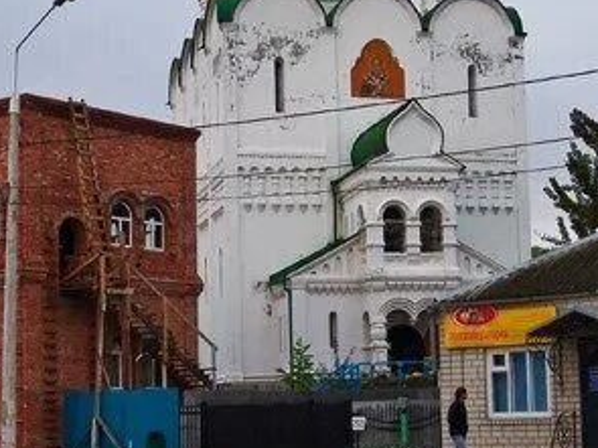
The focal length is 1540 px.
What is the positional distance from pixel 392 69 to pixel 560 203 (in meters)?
12.2

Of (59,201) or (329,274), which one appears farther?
(329,274)

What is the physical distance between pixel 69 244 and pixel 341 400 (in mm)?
8141

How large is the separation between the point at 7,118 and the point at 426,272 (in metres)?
15.9

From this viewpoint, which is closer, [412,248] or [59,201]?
[59,201]

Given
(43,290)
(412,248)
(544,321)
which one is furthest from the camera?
(412,248)

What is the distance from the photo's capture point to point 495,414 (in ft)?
90.0

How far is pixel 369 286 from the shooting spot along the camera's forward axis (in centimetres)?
4440

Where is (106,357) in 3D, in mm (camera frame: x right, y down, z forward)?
(-4243, 2943, 33958)

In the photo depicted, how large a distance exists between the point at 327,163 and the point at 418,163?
3.80 metres

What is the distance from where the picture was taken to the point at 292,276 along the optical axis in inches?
1766

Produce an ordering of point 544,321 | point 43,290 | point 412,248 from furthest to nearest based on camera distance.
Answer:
1. point 412,248
2. point 43,290
3. point 544,321

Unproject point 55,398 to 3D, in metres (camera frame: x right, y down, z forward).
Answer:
(-5.05, 3.61, 31.97)

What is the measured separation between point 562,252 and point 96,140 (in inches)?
429

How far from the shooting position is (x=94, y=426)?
103 feet

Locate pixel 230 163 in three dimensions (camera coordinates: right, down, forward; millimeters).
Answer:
(-2110, -1861, 47105)

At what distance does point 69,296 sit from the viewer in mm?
32821

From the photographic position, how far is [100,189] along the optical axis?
3337 cm

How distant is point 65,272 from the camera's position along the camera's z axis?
32.6 meters

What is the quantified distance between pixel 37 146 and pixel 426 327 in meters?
14.3

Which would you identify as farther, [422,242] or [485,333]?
[422,242]

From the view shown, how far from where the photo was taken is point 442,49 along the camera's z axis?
165ft

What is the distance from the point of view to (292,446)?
29.1 meters
